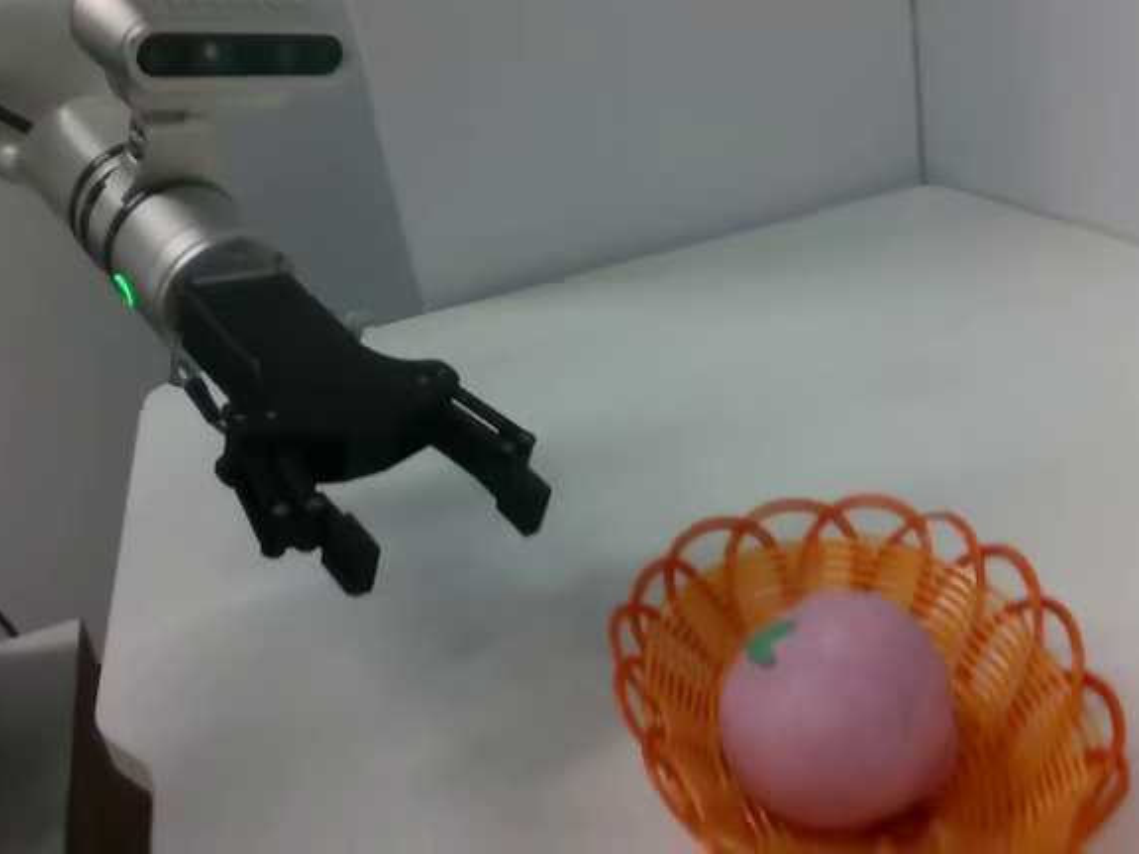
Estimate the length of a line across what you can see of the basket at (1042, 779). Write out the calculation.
True size ≈ 12.9 cm
Edge pixels: (617, 674), (1092, 674)
Size in the image = 1092 - 617 = 475 px
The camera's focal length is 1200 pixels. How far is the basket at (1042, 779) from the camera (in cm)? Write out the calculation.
Distance from the camera = focal length · true size / size in the image = 1200 · 12.9 / 475 = 32.6 cm
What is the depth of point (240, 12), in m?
0.451
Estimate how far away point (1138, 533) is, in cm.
44.4
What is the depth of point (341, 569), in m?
0.370
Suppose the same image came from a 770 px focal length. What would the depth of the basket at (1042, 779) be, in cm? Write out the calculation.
Distance from the camera = focal length · true size / size in the image = 770 · 12.9 / 475 = 20.9 cm
